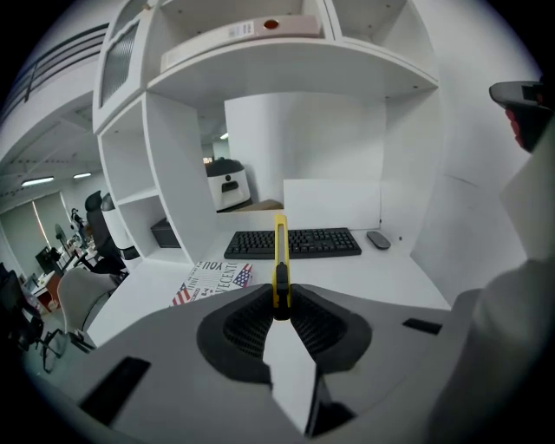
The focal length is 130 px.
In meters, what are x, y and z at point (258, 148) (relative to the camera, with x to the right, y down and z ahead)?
(-0.185, -0.638, 1.086)

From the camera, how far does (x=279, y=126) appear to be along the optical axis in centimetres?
81.9

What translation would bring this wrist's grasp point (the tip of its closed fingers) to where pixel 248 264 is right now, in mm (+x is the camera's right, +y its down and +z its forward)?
(-88, 64, 212)

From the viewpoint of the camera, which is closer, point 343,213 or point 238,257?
point 238,257

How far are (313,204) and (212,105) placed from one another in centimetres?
414.8

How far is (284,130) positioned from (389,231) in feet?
2.823

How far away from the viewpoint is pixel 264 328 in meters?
0.087

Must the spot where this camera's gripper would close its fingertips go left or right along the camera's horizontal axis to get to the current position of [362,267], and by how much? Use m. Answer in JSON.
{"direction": "right", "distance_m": 0.224}

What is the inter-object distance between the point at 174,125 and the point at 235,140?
131.1 centimetres

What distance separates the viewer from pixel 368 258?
341mm

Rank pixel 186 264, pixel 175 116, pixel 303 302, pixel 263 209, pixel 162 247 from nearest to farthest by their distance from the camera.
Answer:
pixel 303 302 → pixel 175 116 → pixel 186 264 → pixel 162 247 → pixel 263 209

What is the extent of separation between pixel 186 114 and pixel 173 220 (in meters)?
0.327

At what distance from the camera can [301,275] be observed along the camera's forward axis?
323 mm

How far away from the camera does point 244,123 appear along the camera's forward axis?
111.8 cm

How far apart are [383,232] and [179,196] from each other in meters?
0.716

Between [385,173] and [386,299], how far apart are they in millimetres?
447

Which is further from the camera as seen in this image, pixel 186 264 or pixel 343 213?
pixel 343 213

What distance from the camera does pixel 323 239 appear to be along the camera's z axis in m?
0.420

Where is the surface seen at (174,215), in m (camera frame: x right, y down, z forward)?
(-0.276, -0.011, 0.292)

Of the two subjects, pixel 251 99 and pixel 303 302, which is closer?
pixel 303 302

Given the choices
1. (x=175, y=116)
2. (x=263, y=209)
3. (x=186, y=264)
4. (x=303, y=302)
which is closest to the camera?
(x=303, y=302)

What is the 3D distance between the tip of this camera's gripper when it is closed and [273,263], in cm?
27.1

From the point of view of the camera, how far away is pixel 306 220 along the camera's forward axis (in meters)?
0.491

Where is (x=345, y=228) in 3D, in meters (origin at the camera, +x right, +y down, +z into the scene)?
(0.247, 0.034, 0.458)

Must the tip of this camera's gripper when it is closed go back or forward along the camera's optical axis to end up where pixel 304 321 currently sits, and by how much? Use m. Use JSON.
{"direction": "back", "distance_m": 0.028}

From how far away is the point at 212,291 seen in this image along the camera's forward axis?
0.822 feet

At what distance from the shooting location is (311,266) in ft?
1.133
